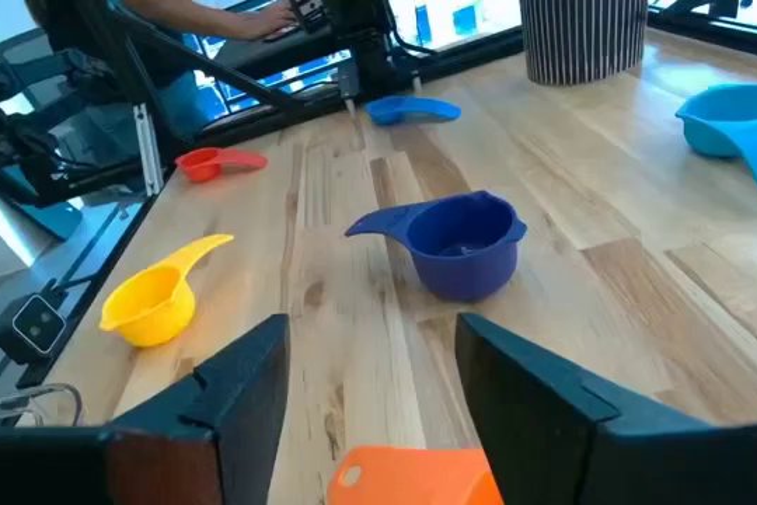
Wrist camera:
Operator: how far to strafe and how far to raise or lower to aim at the red-orange cup near (418, 474)
In cm, please. Answer in a sentence.
Robot: Along its own axes, the gripper should go toward the red-orange cup near (418, 474) by 2.2 centimeters right and 8.7 centimeters down.
Operator: Along the gripper's pointing direction, would the red-orange cup near (418, 474) lie beyond a 2 centimeters advance? Reply YES or NO.
Robot: YES
